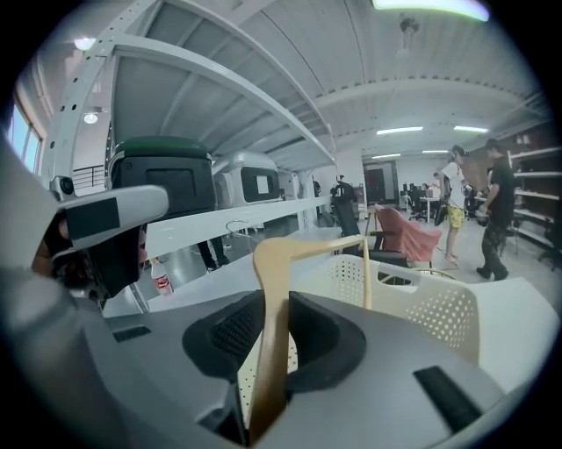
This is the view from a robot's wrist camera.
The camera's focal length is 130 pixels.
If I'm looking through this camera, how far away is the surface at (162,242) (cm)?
15.9 centimeters.
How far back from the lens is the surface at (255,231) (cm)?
I'd say 393.1 centimeters.
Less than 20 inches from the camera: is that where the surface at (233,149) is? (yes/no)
No
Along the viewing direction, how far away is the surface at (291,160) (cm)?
118.5 centimeters or so.
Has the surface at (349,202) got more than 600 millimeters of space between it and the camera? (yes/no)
Yes
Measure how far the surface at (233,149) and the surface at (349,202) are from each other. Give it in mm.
Roughly 1038 millimeters in a straight line.
